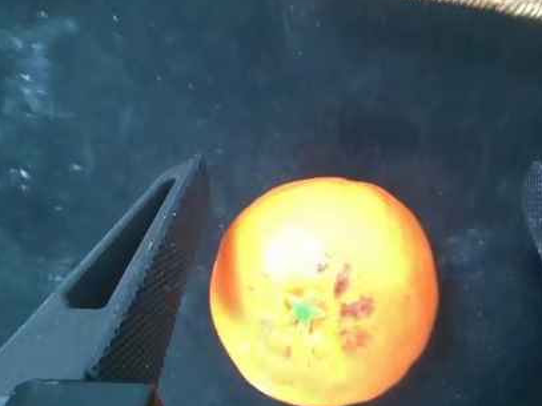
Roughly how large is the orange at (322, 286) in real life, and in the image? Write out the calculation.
Real size ≈ 6.4 cm
Edges: (301, 182), (346, 405)
Size in pixels = √((346 - 301)² + (405 - 182)²) = 227 px
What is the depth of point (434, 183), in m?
0.18
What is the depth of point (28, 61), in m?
0.18
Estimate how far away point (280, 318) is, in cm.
11.1
